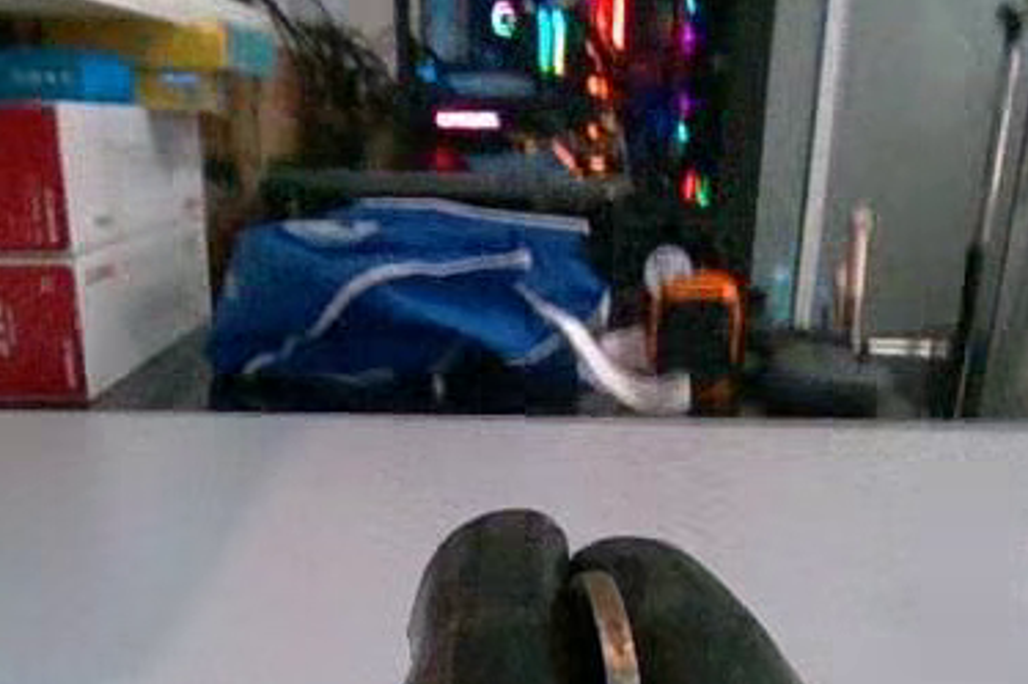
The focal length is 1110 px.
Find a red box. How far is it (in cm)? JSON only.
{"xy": [50, 177], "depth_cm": 77.8}
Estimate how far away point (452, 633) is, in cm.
7.6
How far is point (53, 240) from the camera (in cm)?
79.1
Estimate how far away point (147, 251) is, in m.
0.934
